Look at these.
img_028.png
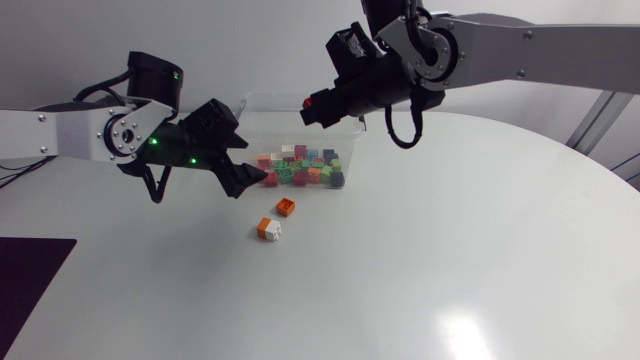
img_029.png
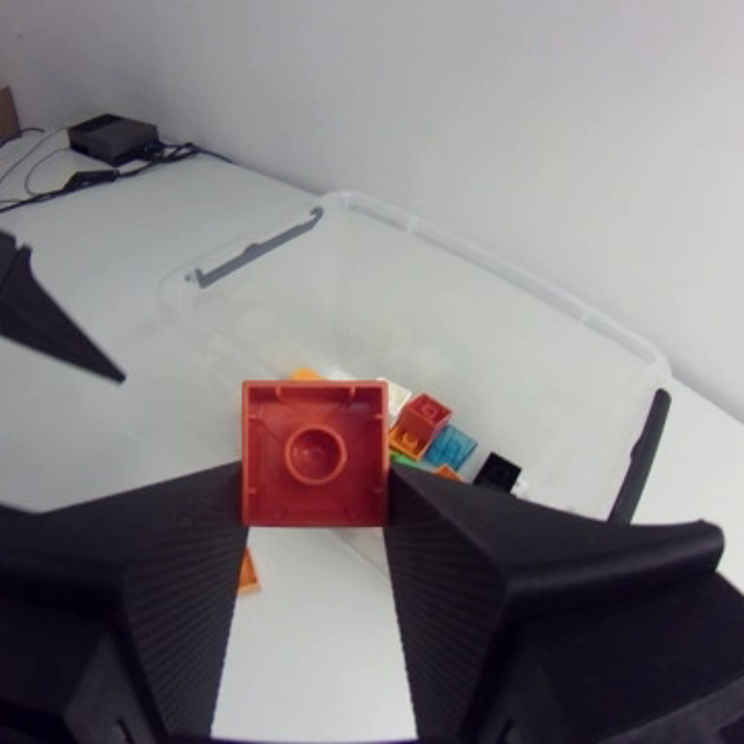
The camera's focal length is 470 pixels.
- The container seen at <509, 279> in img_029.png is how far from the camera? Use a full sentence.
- The distance from the camera to the container seen at <509, 279> in img_029.png is 297 millimetres.
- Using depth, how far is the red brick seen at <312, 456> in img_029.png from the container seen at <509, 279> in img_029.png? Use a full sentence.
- The 3D distance between the red brick seen at <312, 456> in img_029.png and the container seen at <509, 279> in img_029.png comes to 244 millimetres.
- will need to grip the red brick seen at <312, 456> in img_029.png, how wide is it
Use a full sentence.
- The red brick seen at <312, 456> in img_029.png measures 31 millimetres across.
